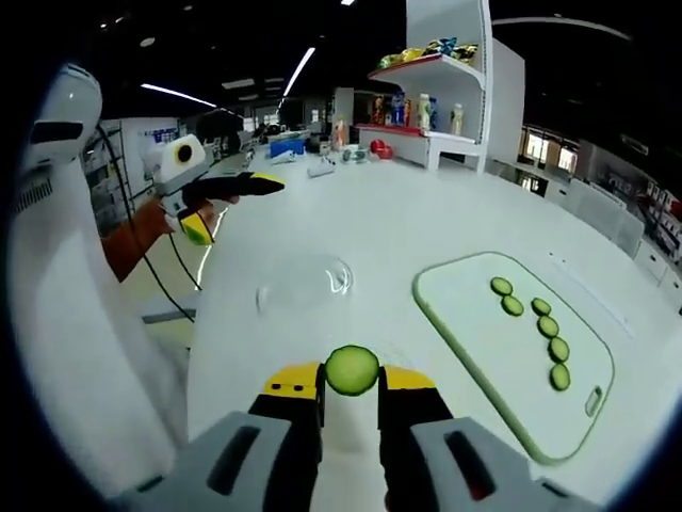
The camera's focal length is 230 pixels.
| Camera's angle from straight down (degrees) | 56° |
